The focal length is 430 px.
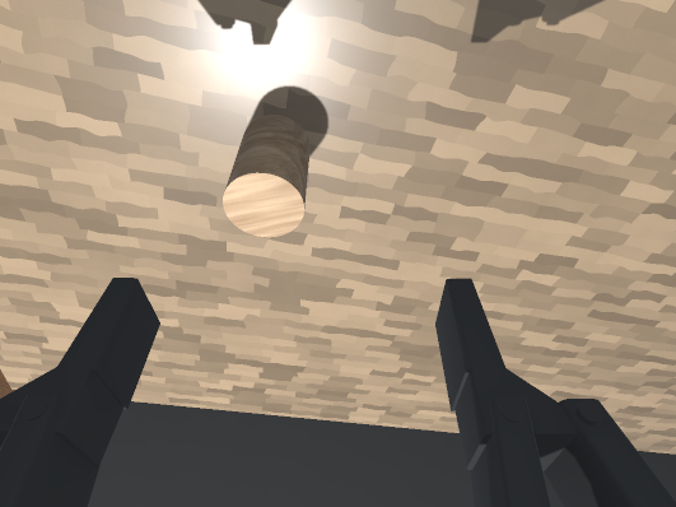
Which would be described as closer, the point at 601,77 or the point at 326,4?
the point at 326,4

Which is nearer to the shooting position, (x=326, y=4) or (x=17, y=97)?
(x=326, y=4)

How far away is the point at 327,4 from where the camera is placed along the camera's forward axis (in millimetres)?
180

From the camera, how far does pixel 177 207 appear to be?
0.256 meters

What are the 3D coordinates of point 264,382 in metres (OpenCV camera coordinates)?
(-0.068, 0.119, 0.397)

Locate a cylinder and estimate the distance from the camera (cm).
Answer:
[269,177], 17.8 cm

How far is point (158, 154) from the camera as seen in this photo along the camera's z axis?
0.758 feet

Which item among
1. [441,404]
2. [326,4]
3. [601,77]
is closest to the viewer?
[326,4]

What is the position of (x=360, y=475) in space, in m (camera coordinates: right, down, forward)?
(0.033, 0.316, 0.615)

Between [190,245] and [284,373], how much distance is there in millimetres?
164

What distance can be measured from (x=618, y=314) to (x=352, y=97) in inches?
10.65

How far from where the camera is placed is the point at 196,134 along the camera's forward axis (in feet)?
0.730

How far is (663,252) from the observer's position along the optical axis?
282 mm

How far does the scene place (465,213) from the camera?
0.850 ft

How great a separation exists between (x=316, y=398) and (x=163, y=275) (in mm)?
199

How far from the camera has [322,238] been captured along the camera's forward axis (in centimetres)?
27.3

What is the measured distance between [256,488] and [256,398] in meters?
0.235

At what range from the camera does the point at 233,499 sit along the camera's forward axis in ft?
1.835
